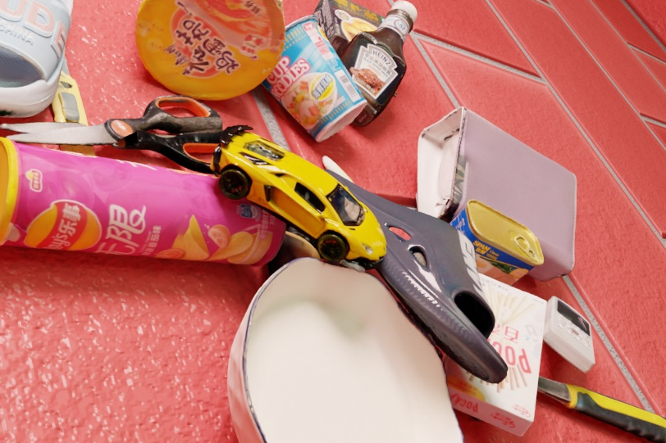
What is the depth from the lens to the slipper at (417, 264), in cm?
65.6
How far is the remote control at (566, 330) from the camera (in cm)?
83.3
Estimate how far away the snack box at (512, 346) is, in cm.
69.8
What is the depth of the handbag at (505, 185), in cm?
89.1
